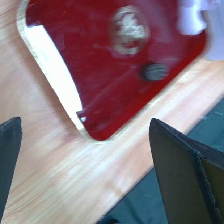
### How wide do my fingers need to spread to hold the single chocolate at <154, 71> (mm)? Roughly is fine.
About 22 millimeters across.

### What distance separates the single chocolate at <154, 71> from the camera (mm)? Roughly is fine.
Roughly 290 millimeters.

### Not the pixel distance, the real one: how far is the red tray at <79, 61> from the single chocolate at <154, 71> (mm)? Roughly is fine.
Looks like 100 millimeters.

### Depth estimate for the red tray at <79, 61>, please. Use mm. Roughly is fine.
I'd say 250 millimeters.

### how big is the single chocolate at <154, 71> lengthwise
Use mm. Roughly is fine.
34 millimeters end to end.

